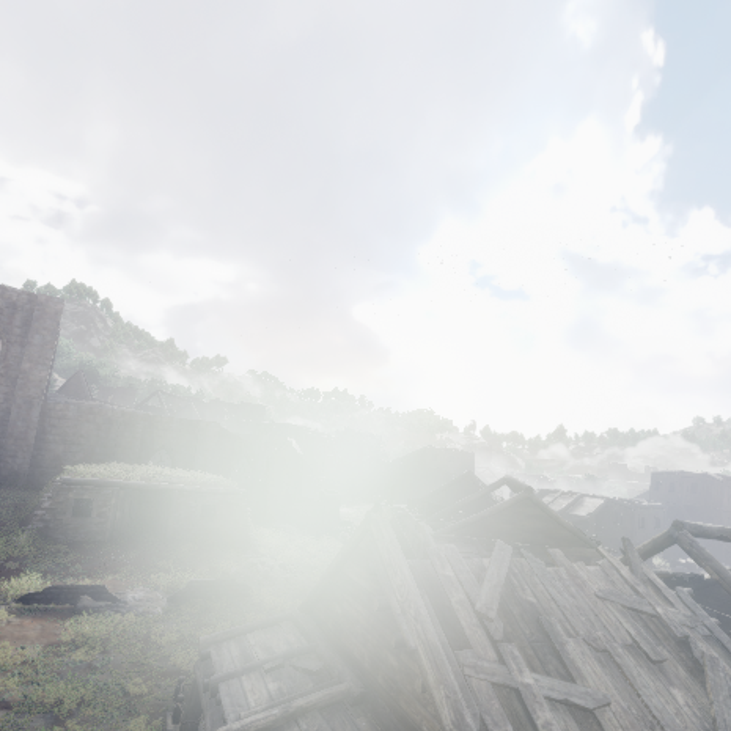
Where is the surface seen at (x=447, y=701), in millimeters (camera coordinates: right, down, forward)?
(1164, 4778, 6639)

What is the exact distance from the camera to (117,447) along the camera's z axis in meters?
31.6

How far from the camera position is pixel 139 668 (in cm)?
1515

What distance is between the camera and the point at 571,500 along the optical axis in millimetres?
40712

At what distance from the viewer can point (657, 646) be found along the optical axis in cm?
896

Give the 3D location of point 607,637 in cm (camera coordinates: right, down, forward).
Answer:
(460, 519, 879)

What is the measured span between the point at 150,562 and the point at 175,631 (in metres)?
5.70

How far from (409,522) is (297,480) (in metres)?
16.8

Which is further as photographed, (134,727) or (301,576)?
(301,576)

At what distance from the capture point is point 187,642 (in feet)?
55.8

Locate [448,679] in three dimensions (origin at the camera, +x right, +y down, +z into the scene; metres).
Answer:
(1.23, 4.64, 6.92)

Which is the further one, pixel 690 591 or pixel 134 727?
pixel 134 727

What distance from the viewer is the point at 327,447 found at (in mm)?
68020

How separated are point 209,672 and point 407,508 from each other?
24993mm

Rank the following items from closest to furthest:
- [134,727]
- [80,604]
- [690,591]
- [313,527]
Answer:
[690,591] < [134,727] < [80,604] < [313,527]

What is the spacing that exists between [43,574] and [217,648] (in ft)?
39.2

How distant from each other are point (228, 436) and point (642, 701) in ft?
102

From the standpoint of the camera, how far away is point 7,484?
27.9m

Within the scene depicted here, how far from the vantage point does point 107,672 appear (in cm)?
1480

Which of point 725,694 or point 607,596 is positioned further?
point 607,596

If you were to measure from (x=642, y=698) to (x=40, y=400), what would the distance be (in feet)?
105

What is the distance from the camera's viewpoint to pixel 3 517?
24.1 metres

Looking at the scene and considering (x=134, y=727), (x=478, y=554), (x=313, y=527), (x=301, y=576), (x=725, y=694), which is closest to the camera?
(x=725, y=694)
